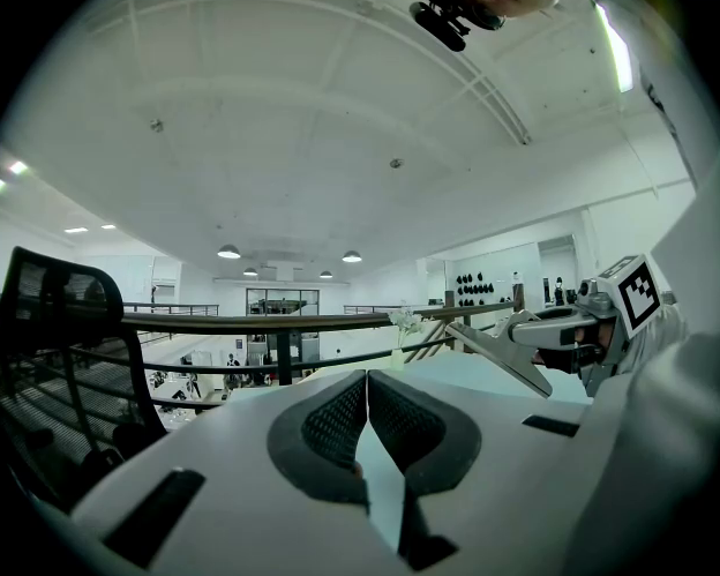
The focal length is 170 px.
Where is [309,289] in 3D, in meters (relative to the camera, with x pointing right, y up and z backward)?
(-1.838, -0.043, -6.260)

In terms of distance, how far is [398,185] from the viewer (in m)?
3.148

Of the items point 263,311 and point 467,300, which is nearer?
point 467,300

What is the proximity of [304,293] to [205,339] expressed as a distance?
3683 mm

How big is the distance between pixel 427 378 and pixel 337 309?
17.965ft

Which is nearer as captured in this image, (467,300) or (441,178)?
(441,178)

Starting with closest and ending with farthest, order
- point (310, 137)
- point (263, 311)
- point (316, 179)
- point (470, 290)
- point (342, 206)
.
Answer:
point (310, 137)
point (316, 179)
point (342, 206)
point (470, 290)
point (263, 311)

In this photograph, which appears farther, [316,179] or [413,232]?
[413,232]

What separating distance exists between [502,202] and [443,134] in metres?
1.428

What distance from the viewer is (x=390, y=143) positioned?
2.221 metres

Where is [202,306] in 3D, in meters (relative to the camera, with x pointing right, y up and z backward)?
(-4.666, -0.551, -4.162)

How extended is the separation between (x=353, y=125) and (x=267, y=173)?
1.674 meters

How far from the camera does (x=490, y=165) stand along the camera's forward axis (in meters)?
2.227

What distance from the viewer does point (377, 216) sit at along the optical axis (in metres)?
4.158

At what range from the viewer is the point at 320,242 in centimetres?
524.9

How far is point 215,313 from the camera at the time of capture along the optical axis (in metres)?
4.556

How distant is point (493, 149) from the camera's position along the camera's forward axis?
205.8 centimetres

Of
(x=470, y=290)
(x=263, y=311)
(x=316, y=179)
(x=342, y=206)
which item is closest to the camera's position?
(x=316, y=179)

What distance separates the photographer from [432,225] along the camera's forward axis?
3.487 m

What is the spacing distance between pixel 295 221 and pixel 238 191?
60.36 inches

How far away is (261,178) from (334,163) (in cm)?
133.8

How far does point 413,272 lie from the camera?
167.17 inches

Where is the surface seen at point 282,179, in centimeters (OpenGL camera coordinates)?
(-143.5, 198.8, -275.3)
